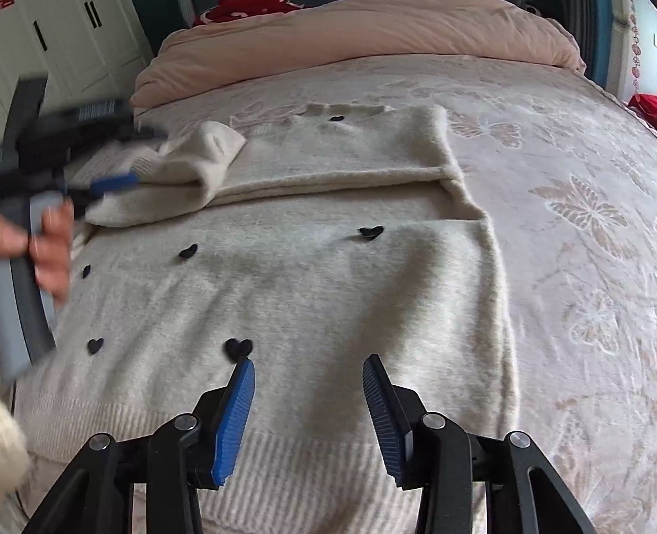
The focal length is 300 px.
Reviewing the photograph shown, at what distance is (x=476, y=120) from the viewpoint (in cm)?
37.1

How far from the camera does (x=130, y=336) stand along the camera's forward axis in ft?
0.647

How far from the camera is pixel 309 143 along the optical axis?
0.344 m

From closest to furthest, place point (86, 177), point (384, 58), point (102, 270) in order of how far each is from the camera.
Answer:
point (102, 270) < point (86, 177) < point (384, 58)

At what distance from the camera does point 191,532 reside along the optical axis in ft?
0.115

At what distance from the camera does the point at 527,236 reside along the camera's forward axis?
218 mm

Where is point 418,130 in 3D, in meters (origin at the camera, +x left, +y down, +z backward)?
(-0.109, -0.163, -0.322)

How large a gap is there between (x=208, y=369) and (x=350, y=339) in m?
0.091

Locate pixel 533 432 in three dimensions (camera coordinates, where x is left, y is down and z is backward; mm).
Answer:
(-121, 91, -124)

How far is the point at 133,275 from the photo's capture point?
0.796ft

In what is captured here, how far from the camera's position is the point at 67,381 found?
0.565ft

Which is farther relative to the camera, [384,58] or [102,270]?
[384,58]

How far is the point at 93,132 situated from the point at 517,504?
0.286 metres

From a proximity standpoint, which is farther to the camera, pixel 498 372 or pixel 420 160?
pixel 420 160

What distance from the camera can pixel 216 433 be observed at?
0.067m

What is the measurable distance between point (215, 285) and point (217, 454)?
0.170 m

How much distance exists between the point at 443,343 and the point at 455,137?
0.292 m

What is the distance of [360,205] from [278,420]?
18.3 centimetres

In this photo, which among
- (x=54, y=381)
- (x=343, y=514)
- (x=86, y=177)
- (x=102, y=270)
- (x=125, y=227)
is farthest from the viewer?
(x=86, y=177)

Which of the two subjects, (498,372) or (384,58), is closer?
(498,372)

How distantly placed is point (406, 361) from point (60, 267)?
0.266 metres

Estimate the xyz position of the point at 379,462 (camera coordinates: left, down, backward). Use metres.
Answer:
(-0.026, 0.093, -0.121)

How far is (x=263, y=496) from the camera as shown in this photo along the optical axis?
11.8 centimetres
